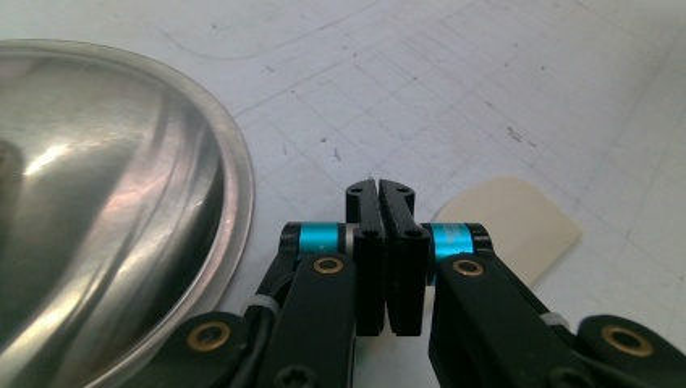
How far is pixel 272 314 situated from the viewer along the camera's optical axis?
0.202 feet

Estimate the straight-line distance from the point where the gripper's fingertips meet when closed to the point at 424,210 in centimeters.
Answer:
3.1

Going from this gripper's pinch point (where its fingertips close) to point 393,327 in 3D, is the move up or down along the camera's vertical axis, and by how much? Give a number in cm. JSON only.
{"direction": "down", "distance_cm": 2.2}

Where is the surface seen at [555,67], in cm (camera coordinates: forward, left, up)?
(21.5, -13.1, 7.9)

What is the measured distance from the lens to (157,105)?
133mm

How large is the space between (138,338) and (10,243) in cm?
4.3

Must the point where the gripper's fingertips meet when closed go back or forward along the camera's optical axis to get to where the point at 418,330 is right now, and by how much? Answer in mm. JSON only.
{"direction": "back", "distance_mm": 36}

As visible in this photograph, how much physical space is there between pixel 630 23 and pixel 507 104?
0.611 ft

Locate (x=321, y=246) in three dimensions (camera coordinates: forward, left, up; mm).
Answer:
(77, 5, -11)

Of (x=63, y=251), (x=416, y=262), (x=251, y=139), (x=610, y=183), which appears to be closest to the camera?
(x=416, y=262)

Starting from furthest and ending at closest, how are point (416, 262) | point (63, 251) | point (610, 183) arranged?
1. point (610, 183)
2. point (63, 251)
3. point (416, 262)

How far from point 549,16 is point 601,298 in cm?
21.3

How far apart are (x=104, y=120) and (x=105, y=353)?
0.08m

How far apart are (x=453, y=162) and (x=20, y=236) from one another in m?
0.15

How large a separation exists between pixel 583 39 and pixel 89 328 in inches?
12.31

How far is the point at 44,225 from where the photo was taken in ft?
0.32

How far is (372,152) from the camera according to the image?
0.15 m

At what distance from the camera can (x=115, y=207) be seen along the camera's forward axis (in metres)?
0.11

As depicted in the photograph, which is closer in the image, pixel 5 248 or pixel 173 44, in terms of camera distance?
pixel 5 248

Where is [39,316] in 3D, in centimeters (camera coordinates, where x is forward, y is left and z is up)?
(8.8, 7.7, -3.1)

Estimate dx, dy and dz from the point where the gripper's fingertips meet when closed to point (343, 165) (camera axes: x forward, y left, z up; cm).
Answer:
(2.7, 0.9, 1.9)

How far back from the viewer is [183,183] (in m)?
0.12

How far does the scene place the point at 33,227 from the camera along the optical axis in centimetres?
9.7

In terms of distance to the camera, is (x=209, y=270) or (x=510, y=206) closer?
(x=209, y=270)

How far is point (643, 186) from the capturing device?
17.1 centimetres

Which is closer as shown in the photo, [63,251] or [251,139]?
[63,251]

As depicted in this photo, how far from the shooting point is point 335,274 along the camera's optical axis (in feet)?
0.21
